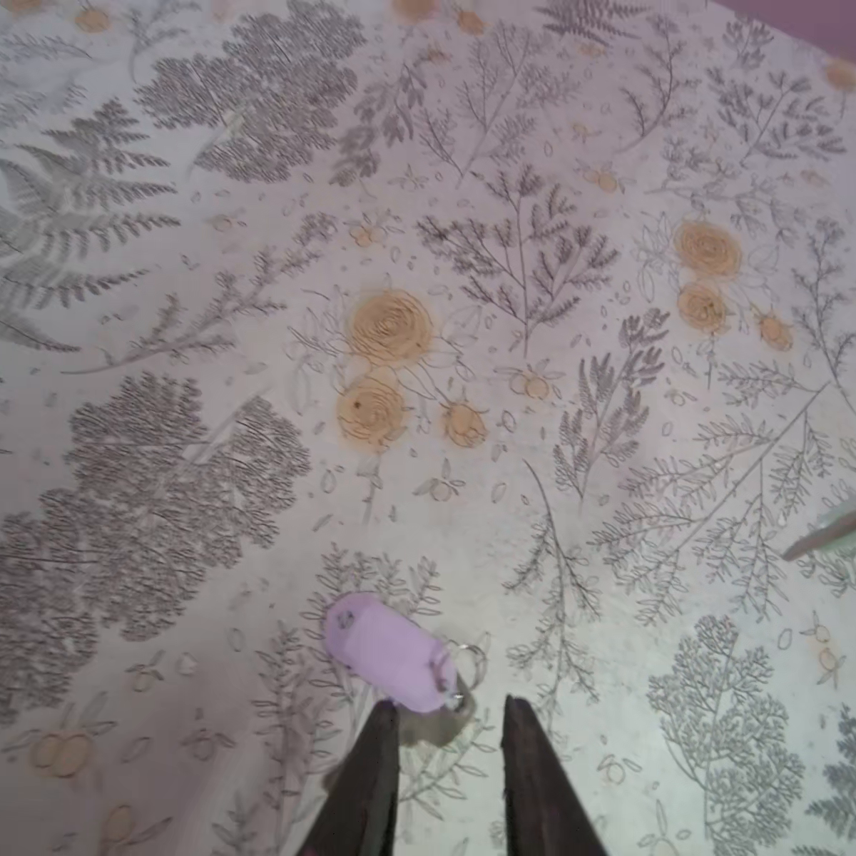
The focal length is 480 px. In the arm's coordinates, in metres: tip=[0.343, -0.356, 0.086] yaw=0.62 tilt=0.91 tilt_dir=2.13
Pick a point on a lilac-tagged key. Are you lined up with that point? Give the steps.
Lilac-tagged key: pixel (382, 652)
Spot straight below the gripper: (431, 714)
Gap right in the image ≈ -0.017 m
Gap up in the image ≈ 0.017 m
Image right, in the arm's axes = (cos(yaw), sin(yaw)) = (cos(0.62), sin(0.62)) = (0.814, 0.581)
Image up, in the arm's axes = (-sin(yaw), cos(yaw)) = (-0.581, 0.814)
Move = gap right * image right + gap up * image up = -0.017 * (0.814, 0.581) + 0.017 * (-0.581, 0.814) = (-0.024, 0.004) m
Target = tip + move = (0.343, -0.356) + (-0.024, 0.004) = (0.319, -0.352) m
Length of the move = sqrt((-0.024)^2 + 0.004^2) = 0.024 m
Lined up (within 0.02 m)? 0.024 >= 0.02, so no
